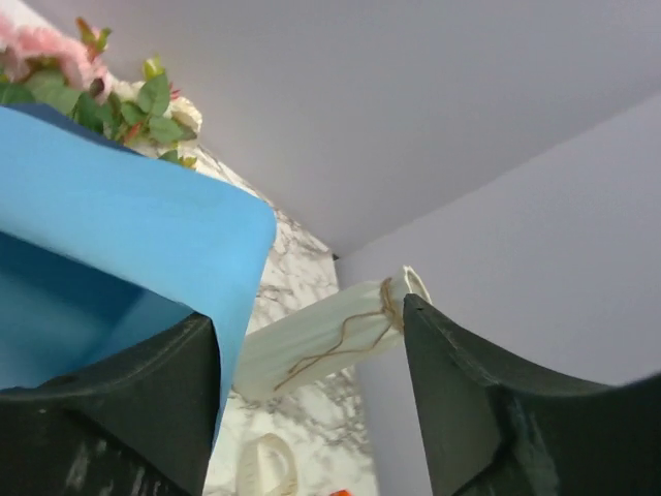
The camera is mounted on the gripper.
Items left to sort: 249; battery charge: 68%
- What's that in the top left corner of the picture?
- Pink and cream flowers with green leaves
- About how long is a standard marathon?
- A standard marathon is about 42.2 kilometres long.
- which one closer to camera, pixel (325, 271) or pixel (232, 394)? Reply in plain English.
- Between pixel (325, 271) and pixel (232, 394), the one that comes first in depth is pixel (232, 394).
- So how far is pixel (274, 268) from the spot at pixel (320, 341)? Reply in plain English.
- The real-world distance between pixel (274, 268) and the spot at pixel (320, 341) is approximately 278 mm.
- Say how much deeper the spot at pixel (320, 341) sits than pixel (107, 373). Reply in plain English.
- The extra depth of the spot at pixel (320, 341) over pixel (107, 373) is 343 mm.
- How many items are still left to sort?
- 249 items
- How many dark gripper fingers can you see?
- There are two dark gripper fingers.
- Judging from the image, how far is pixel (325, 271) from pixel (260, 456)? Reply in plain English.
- The actual distance between pixel (325, 271) and pixel (260, 456) is close to 439 mm.
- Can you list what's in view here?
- I can see a blue open container, some flowers with green leaves, a white object with brownish-gold lines, a pale looped object, a bit of something orange-red, a marbled surface, plain walls and dark gripper fingers.
